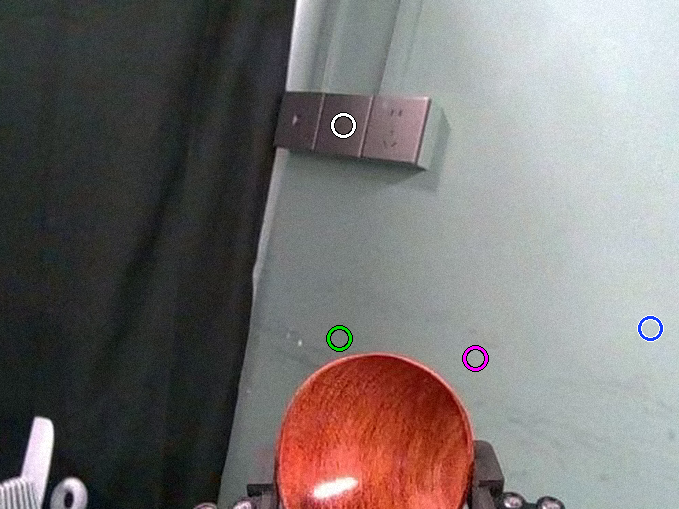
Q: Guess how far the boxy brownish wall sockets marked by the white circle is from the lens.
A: The boxy brownish wall sockets marked by the white circle sits about 75.7 centimeters away.
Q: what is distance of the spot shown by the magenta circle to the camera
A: It's about 67.2 centimeters away.
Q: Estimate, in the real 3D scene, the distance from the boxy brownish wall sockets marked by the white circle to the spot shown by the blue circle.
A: Somewhere around 45.4 centimeters.
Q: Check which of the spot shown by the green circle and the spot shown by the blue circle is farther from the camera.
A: the spot shown by the green circle
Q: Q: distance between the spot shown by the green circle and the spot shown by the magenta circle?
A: Close to 21.3 centimeters.
